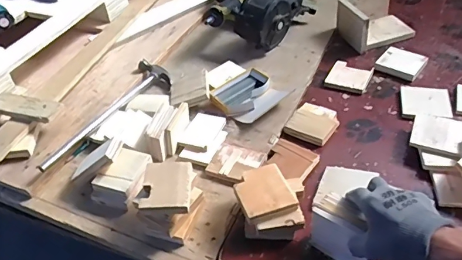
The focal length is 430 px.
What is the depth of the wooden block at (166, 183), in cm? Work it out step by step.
Edges: (137, 203), (190, 203)
Actual size ≈ 8.3 cm
Size in pixels = 190 - 137 = 53 px
Depth = focal length · actual size / size in pixels = 430 · 8.3 / 53 = 67.3 cm
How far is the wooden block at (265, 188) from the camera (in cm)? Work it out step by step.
Edges: (237, 199), (287, 182)
Actual size ≈ 8.5 cm
Size in pixels = √((287 - 237)² + (199 - 182)²) = 53 px
Depth = focal length · actual size / size in pixels = 430 · 8.5 / 53 = 69.0 cm
